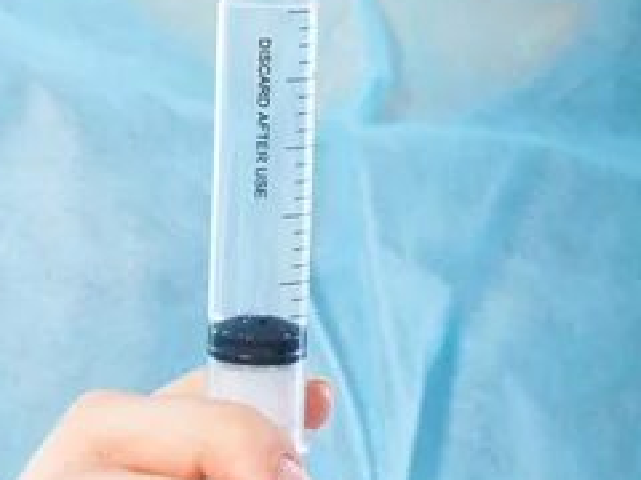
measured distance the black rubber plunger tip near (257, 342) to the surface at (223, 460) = 1.7 inches
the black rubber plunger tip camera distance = 20.5 inches
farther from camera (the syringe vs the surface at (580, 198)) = The surface at (580, 198)
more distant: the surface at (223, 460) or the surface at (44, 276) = The surface at (44, 276)
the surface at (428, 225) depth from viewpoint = 25.6 inches
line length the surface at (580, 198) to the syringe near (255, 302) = 6.0 inches
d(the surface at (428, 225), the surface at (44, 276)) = 3.3 inches
